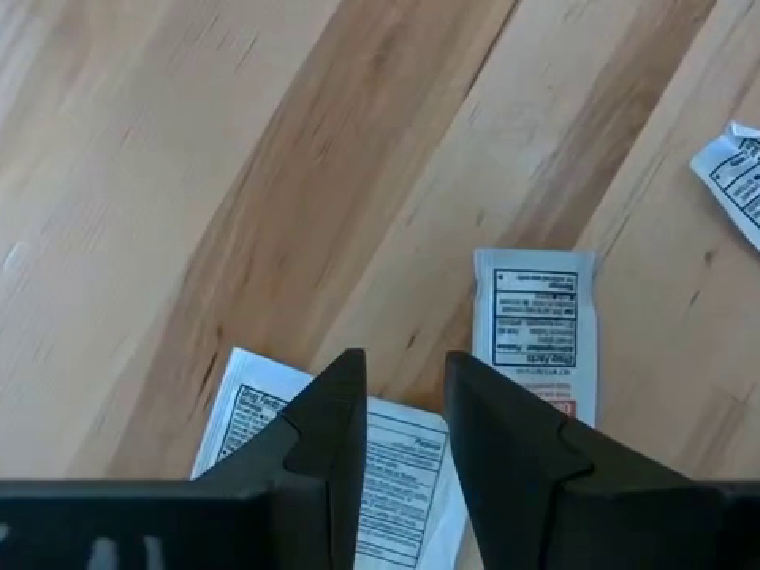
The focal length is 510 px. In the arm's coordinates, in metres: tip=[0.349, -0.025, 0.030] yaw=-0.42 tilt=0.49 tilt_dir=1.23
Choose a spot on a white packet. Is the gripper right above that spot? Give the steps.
White packet: at (401, 477)
Spot straight below the gripper: (407, 375)
Error right in the image ≈ -0.002 m
Error up in the image ≈ -0.026 m
Image right, in the arm's axes = (cos(yaw), sin(yaw)) = (cos(-0.42), sin(-0.42)) = (0.913, -0.408)
Image up, in the arm's axes = (-sin(yaw), cos(yaw)) = (0.408, 0.913)
Move = error right * image right + error up * image up = -0.002 * (0.913, -0.408) + (-0.026) * (0.408, 0.913) = (-0.012, -0.023) m
Goal = tip + move = (0.349, -0.025) + (-0.012, -0.023) = (0.337, -0.048) m
Distance to move = sqrt((-0.012)^2 + (-0.023)^2) = 0.026 m
Lined up (within 0.02 m)? 0.026 >= 0.02, so no
